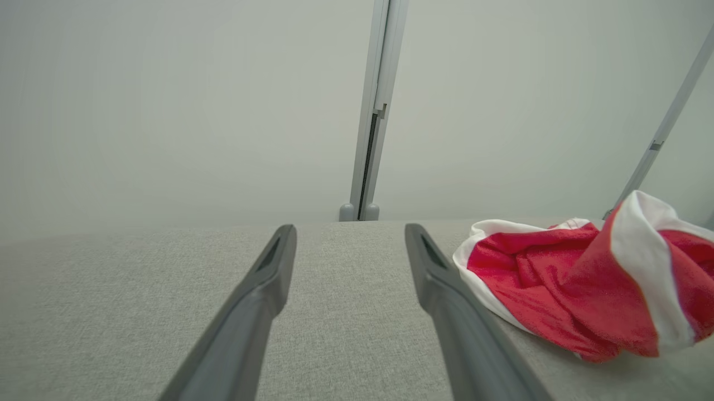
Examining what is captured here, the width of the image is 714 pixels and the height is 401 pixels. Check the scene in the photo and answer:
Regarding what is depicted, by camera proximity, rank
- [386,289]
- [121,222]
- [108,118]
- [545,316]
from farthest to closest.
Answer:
1. [121,222]
2. [108,118]
3. [386,289]
4. [545,316]

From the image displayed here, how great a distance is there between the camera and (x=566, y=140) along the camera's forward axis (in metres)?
0.81

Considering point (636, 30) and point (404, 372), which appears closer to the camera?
point (404, 372)

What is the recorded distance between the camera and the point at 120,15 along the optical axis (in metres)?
0.45

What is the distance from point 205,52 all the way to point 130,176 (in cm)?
31.1

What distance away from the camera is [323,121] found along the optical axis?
623 mm

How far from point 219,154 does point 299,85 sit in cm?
23.1

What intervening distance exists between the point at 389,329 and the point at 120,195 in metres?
0.67

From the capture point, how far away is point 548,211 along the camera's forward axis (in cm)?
93.9

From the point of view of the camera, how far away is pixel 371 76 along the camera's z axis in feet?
1.98

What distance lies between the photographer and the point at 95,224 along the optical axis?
0.61 metres

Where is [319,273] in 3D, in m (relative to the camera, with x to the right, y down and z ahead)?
(-0.039, 0.064, 0.288)

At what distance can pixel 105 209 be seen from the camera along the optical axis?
59.8 centimetres

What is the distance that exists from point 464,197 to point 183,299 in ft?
2.52

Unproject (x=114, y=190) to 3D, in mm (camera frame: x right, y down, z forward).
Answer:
(-527, -49, 584)

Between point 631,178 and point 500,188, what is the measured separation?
571 millimetres

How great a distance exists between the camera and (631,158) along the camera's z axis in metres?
0.91

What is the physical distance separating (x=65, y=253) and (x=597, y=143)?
4.091ft

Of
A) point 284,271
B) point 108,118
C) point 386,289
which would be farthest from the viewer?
point 108,118

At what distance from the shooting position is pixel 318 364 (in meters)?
0.20

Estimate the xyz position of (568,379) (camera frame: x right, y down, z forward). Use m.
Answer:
(0.165, 0.130, 0.206)

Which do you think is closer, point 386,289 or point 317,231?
point 386,289

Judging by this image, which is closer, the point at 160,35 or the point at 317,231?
the point at 317,231
